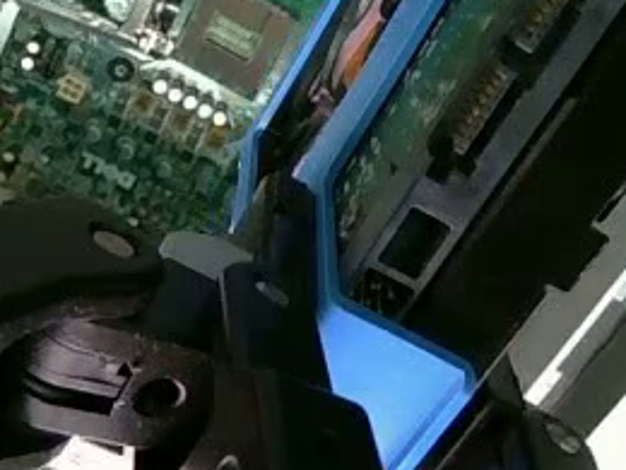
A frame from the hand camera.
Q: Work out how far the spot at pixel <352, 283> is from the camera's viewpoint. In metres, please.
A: approx. 0.139 m
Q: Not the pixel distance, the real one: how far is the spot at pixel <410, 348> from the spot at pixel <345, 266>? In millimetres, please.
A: approx. 19 mm
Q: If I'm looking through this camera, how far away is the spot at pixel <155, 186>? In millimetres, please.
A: approx. 455 mm
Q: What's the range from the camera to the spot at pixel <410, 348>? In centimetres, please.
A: approx. 12.9 cm
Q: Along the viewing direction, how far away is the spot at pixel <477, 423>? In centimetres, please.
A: approx. 13.5 cm
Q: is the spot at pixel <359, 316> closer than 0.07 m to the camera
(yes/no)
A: no
